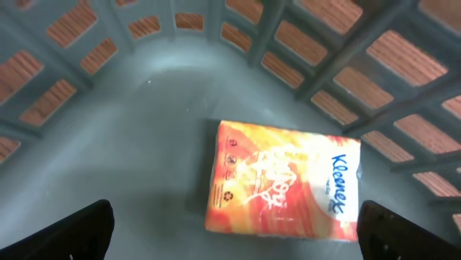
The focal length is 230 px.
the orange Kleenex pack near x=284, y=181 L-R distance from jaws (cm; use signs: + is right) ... 2.5
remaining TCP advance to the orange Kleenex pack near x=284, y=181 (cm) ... 1.3
